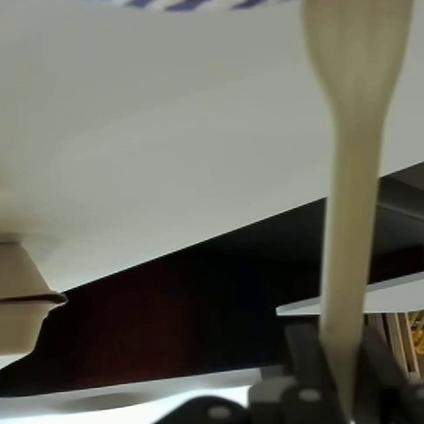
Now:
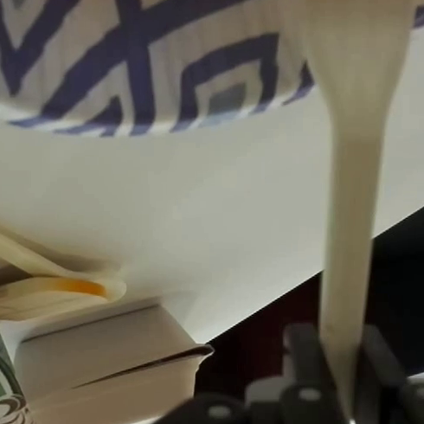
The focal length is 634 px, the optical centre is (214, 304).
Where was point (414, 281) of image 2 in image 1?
[255, 282]
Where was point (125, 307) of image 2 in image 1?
out of view
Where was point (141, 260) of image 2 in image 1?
[17, 191]
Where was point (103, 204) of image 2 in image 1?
out of view
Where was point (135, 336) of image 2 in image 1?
out of view
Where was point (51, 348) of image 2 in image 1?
out of view
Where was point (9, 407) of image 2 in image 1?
out of view
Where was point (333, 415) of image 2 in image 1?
on the gripper
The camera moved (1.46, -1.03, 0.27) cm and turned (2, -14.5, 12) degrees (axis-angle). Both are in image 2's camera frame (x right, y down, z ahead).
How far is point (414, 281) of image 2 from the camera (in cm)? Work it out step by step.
In image 1: (255, 282)
Lens distortion: small
Corrected for the turn = (255, 282) rotated by (-2, 14.5, -12) degrees = (418, 278)
Parallax in x = 418 - 414 = 4 px, too small to triangulate
Depth by eye ≈ 175.9 cm
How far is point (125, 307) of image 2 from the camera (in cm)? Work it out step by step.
In image 1: out of view, so can't triangulate
Depth by eye ≈ 44.3 cm
